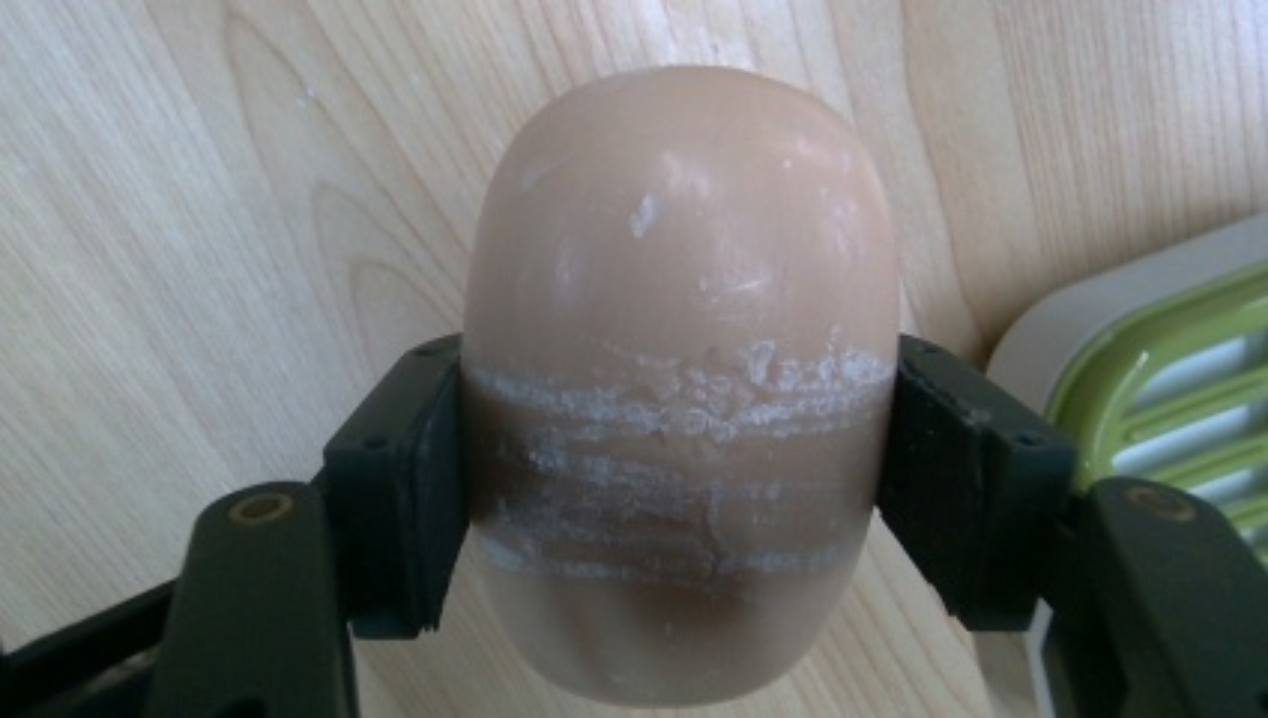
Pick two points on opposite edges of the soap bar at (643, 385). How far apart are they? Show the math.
Real span ≈ 5.5 cm
Edge pixels: (462, 385), (889, 385)
Apparent span = 889 − 462 = 427 px
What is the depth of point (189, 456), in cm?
13.3
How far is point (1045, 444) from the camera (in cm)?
6.9
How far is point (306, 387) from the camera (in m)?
0.131
